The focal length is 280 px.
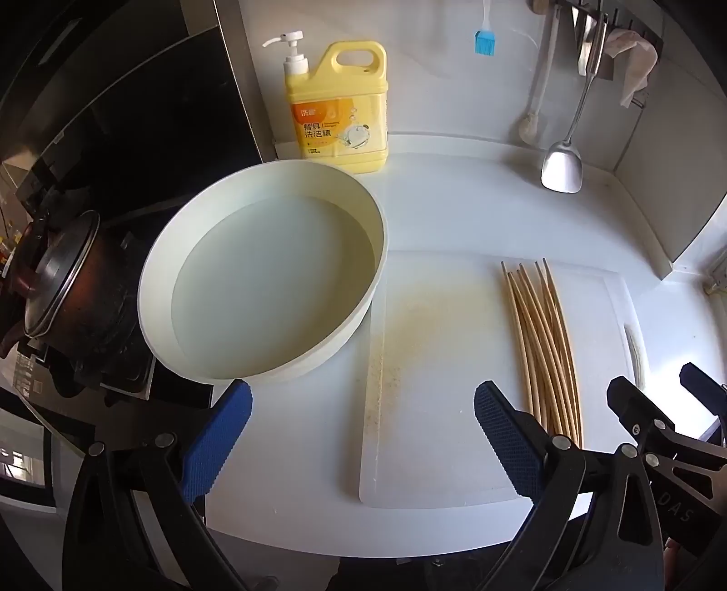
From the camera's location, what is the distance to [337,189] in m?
0.33

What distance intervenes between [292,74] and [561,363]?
0.47 meters

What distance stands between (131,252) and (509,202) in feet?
1.98

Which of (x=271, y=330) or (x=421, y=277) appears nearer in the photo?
(x=271, y=330)

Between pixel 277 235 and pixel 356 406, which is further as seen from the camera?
pixel 277 235

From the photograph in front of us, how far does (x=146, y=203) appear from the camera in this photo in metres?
0.43

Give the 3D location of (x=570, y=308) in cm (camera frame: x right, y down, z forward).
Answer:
(25.5, 0.5, 27.4)

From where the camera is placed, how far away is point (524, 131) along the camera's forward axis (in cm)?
36.8

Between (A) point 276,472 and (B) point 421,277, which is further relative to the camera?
(B) point 421,277

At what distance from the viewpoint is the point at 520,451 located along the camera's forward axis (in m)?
0.07

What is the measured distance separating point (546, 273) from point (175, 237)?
483 mm

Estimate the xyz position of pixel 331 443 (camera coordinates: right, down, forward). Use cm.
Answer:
(-3.0, 12.9, 23.4)

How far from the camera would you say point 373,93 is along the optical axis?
28.9 centimetres

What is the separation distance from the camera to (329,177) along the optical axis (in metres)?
0.32

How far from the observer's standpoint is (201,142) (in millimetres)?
338

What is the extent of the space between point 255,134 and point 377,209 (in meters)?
0.26

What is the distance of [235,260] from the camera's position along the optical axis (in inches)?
12.47

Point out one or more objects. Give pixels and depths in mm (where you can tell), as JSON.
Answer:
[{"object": "dark pot", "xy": [59, 291]}, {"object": "round white basin", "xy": [263, 277], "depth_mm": 302}, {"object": "board", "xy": [432, 363], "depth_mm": 258}, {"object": "yellow detergent jug", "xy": [338, 108], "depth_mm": 306}]
